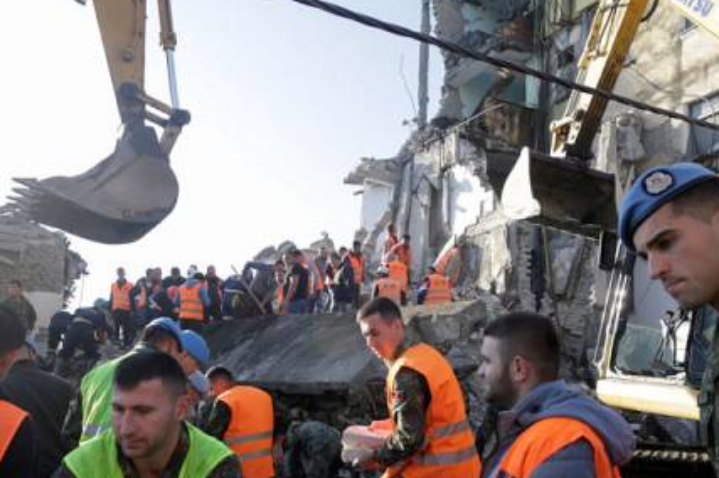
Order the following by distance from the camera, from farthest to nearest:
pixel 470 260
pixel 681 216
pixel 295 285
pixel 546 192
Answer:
pixel 470 260 > pixel 295 285 > pixel 546 192 > pixel 681 216

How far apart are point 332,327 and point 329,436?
245 centimetres

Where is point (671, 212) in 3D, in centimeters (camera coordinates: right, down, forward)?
(73, -5, 164)

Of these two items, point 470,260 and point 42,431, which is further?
point 470,260

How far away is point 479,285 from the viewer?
1768 cm

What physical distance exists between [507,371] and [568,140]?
5907mm

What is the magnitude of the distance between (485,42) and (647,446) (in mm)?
19211

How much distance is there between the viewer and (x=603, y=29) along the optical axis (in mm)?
7936

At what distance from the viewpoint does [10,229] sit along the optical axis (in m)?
18.5

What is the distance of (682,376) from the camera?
16.4ft

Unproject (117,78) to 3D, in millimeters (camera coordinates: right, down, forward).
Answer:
(-2538, -1627, 7490)

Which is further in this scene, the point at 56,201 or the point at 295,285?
the point at 295,285

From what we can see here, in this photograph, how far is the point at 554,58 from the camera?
20998 millimetres

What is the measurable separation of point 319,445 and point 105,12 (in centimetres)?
508

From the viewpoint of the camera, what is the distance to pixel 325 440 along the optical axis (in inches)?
285

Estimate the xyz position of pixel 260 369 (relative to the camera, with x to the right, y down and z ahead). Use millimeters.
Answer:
(-1387, 1861, 9444)

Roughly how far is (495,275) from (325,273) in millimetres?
4341

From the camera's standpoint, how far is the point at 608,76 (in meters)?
7.79

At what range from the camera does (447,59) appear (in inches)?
1001

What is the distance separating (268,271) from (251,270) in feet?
1.42

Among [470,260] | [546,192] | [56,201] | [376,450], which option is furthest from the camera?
[470,260]

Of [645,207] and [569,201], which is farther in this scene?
[569,201]

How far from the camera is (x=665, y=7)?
1720 cm
